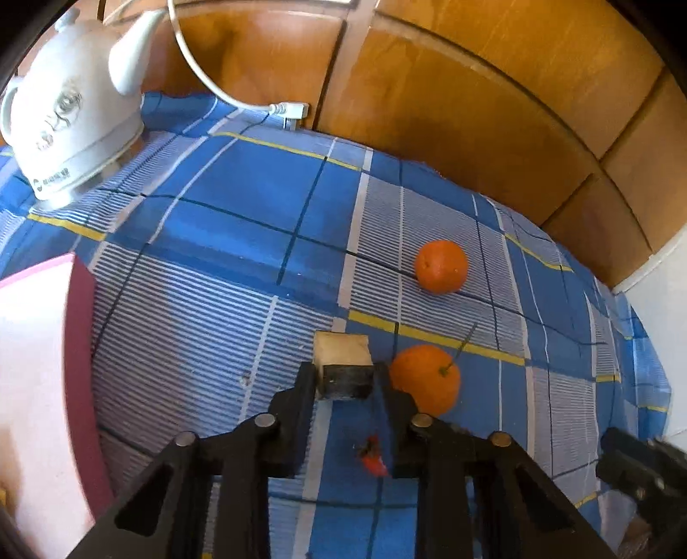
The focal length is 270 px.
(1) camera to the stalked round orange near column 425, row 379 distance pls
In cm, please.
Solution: Looks like 11.6 cm.
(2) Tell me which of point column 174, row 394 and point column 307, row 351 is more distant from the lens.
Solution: It would be point column 307, row 351.
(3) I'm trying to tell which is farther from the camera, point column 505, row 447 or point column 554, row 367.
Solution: Point column 554, row 367 is the more distant one.
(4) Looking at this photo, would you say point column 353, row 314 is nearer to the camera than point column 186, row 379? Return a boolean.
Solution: False
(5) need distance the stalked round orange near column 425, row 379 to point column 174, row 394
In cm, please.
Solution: Somewhere around 12.4 cm.
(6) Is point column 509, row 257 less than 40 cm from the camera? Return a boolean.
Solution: True
